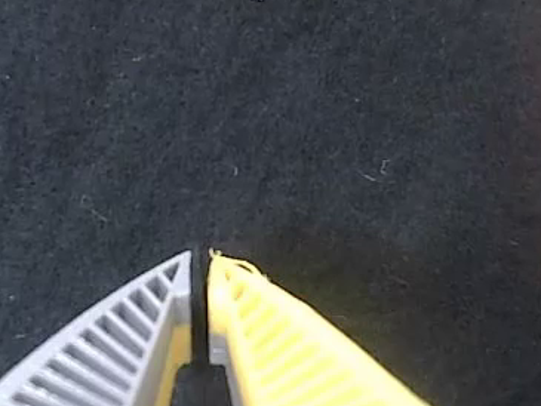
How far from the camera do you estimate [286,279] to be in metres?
0.151

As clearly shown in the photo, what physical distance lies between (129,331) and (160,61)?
7.0cm

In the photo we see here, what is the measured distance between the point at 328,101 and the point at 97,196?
2.25 inches

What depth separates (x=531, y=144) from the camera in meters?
0.155

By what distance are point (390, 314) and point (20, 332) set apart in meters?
0.081

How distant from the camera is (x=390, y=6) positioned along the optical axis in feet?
0.517

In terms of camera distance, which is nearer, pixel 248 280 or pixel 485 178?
pixel 248 280

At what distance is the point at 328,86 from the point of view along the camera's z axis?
15.5 cm

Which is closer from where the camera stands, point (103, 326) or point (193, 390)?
point (103, 326)

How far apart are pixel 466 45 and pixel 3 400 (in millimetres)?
122

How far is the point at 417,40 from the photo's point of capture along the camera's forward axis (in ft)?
0.515

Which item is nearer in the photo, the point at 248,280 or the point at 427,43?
the point at 248,280

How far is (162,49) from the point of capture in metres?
0.155

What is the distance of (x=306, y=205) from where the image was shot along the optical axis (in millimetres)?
152

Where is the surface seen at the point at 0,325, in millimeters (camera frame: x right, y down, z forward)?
(-60, 27, 148)

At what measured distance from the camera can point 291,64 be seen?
0.156 meters

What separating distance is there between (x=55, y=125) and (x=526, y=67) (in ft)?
0.357

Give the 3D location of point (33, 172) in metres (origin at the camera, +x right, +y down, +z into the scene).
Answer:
(-0.054, -0.007, 0.151)

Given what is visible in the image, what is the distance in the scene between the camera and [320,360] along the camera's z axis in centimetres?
10.4

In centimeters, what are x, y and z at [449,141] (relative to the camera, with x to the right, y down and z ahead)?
(4.0, -1.4, 15.5)
